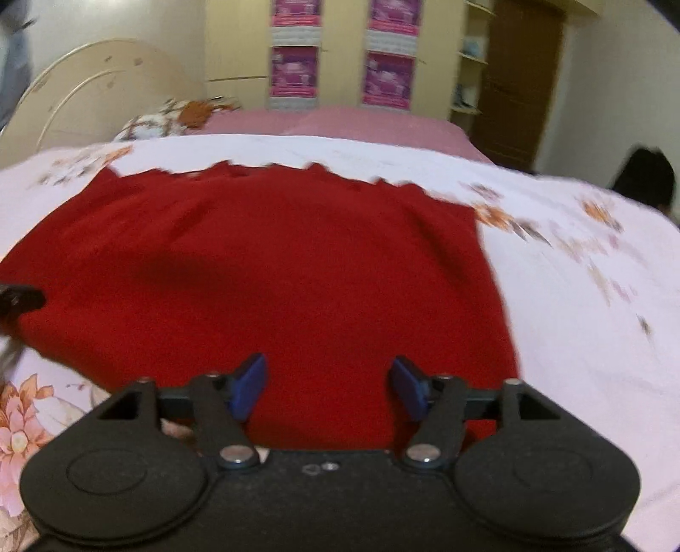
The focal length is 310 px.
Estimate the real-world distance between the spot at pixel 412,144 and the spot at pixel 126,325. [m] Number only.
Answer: 1.32
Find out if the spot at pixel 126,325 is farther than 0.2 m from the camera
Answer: No
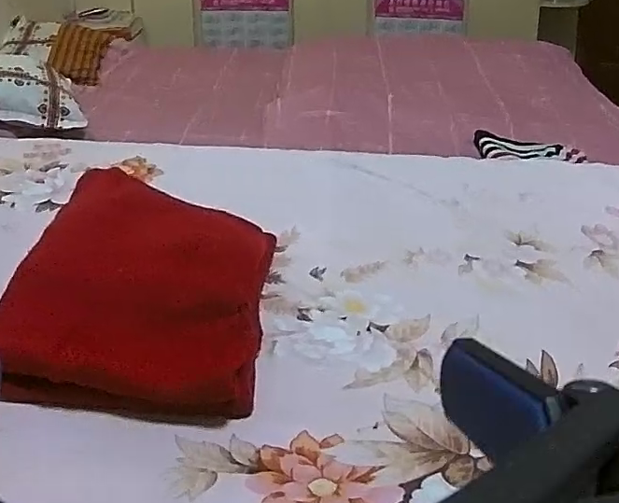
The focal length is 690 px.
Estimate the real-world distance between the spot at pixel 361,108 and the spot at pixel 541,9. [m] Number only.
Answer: 1.86
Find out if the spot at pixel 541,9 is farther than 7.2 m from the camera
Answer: No
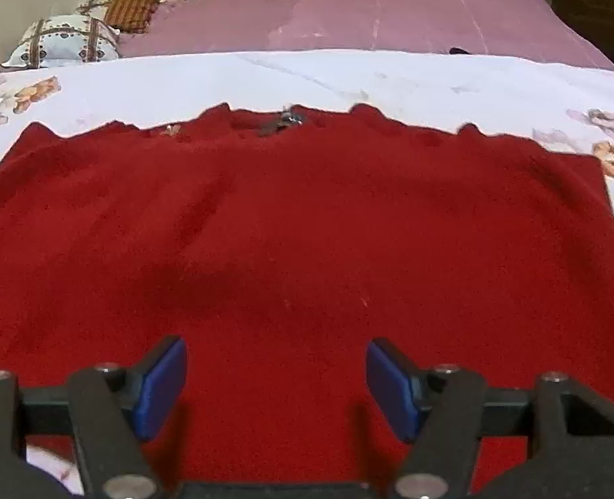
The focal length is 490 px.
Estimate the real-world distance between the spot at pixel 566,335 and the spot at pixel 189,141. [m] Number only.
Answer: 0.28
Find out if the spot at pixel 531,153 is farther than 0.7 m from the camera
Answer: No
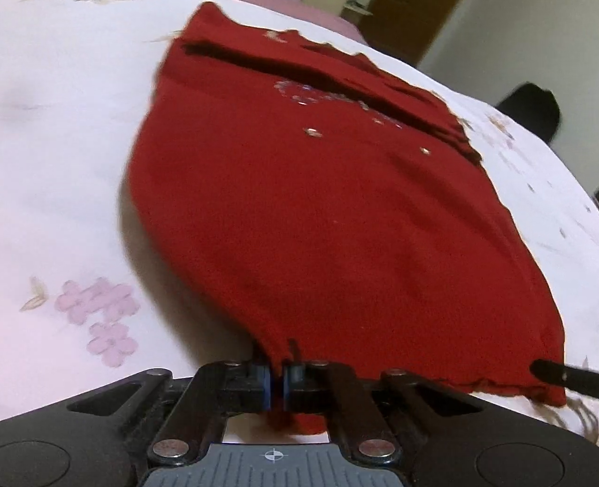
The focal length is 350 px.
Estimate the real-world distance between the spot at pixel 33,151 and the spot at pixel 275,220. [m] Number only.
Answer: 0.16
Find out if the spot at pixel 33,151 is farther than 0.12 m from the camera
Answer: Yes
